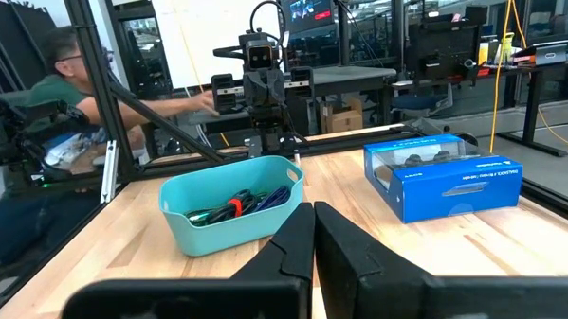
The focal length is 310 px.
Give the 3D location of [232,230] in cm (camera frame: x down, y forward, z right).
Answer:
(9.5, 40.9, -6.8)

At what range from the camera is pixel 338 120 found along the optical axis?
328.3 cm

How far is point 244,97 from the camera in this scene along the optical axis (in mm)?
621

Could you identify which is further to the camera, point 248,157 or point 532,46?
point 532,46

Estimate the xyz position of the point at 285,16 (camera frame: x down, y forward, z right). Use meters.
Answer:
(-0.649, 1.381, 0.009)

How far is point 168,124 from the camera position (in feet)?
2.329

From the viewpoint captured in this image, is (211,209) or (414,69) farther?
(414,69)

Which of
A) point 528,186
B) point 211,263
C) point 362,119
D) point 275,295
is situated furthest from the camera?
point 362,119

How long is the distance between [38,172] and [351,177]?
744 mm

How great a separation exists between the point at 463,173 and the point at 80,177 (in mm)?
835

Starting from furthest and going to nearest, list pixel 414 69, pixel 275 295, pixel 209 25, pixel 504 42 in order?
pixel 209 25 → pixel 504 42 → pixel 414 69 → pixel 275 295

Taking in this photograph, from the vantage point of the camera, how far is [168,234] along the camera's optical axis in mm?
481

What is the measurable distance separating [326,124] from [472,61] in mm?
1516

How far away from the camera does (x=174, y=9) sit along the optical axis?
2846 mm

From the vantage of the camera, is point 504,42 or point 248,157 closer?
point 248,157

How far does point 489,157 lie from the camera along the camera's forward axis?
44.1 cm

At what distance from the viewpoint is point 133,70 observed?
3.537m

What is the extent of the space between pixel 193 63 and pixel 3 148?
251.2cm

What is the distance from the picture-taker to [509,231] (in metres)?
0.382

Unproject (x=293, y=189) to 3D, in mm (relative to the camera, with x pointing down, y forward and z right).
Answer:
(42, 421, 13)

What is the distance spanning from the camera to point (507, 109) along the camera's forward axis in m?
3.543

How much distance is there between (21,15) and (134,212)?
2931 mm

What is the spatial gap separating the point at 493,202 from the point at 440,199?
79 millimetres
